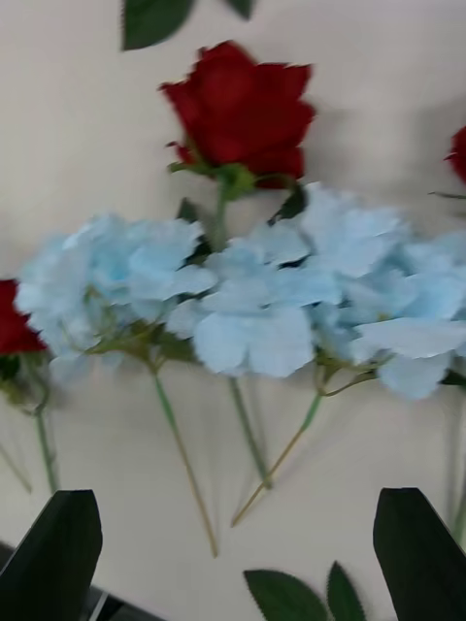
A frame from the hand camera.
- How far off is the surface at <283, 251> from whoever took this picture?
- 21.0 centimeters.
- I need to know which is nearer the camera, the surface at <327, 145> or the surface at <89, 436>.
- The surface at <327, 145>.
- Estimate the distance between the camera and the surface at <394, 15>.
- 20.8 centimeters.
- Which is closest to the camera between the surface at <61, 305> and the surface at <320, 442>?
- The surface at <61, 305>.
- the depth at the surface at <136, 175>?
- 29.3 centimeters.
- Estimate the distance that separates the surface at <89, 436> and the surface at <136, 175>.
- 25.3 centimeters.
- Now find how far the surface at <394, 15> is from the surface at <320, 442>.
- 27.2 centimeters.
